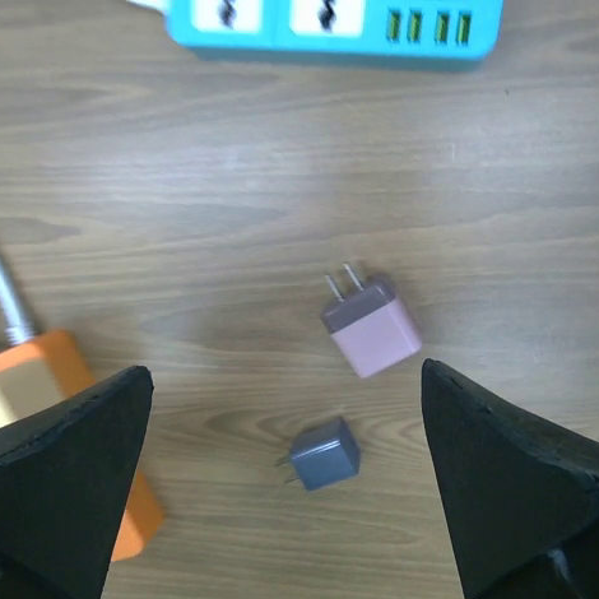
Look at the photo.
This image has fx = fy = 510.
If this photo were flipped vertically, would the teal power strip at (408,31) appear on the left or right side of the gripper?
=> right
Swiping the teal power strip at (408,31) away from the gripper: right or left, from the camera's view?
=> right
